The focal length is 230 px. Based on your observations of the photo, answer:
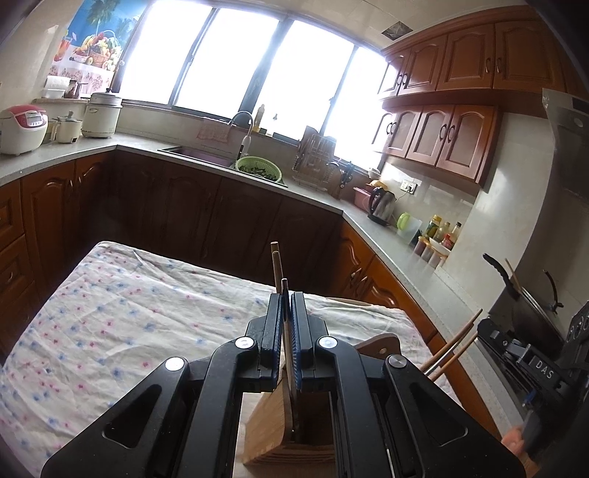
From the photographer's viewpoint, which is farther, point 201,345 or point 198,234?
point 198,234

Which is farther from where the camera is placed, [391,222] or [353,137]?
[353,137]

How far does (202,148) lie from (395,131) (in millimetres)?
1449

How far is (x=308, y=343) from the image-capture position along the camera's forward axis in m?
0.080

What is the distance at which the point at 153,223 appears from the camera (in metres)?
1.218

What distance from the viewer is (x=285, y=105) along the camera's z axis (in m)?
1.672

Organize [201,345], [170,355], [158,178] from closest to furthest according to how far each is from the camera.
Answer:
[170,355]
[201,345]
[158,178]

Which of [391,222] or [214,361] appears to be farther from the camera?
[391,222]

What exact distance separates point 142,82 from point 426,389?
2.395m

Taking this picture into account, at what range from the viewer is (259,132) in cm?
159.6

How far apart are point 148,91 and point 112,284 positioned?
203.4 cm

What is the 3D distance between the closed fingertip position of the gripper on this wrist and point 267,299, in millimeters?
304

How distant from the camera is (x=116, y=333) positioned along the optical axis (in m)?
0.231

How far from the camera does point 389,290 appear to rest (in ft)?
2.489

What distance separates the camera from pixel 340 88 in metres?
1.626

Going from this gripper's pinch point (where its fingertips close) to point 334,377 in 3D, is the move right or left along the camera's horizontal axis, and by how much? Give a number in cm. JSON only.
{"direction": "right", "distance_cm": 1.8}

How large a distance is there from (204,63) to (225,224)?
1489mm

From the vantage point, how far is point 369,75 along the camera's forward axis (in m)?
1.586

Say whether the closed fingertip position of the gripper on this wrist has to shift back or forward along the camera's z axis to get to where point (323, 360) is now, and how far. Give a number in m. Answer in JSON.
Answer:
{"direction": "back", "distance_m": 0.056}

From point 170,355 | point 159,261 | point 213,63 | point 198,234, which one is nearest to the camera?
point 170,355

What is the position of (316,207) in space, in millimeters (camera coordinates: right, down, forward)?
(190, -195, 1273)

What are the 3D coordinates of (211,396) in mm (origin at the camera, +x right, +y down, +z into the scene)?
(-21, 45, 52)

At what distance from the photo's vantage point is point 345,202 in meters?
1.615

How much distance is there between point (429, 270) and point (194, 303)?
98.5 cm

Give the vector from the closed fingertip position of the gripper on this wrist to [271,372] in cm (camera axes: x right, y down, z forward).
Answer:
(-0.4, 1.0, -6.2)

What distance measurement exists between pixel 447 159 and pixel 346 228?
68.3 centimetres

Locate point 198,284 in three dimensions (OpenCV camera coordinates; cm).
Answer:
(-15.6, 8.0, 39.3)
